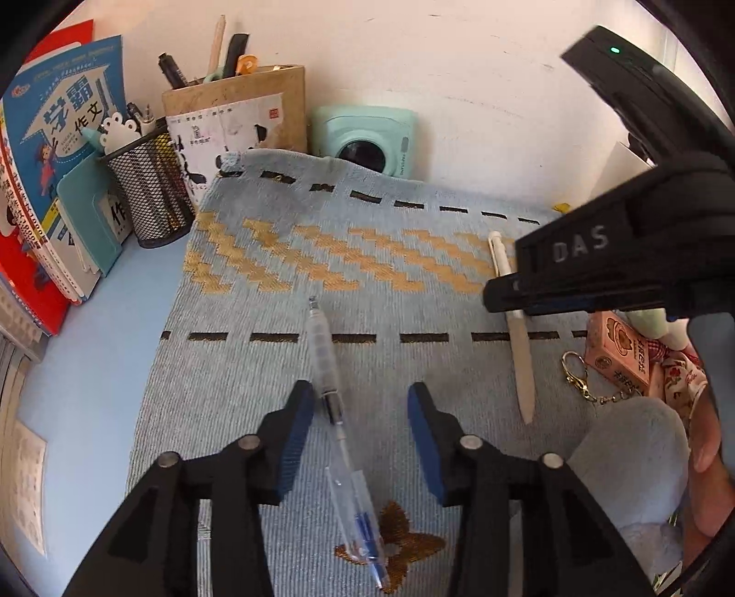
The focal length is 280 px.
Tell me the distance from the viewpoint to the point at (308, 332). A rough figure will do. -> 6 inches
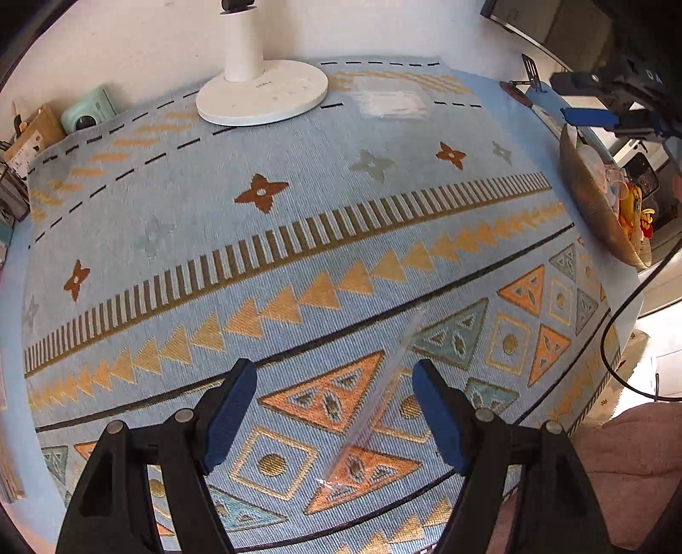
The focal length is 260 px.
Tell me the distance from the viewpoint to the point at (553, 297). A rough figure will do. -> 8 inches
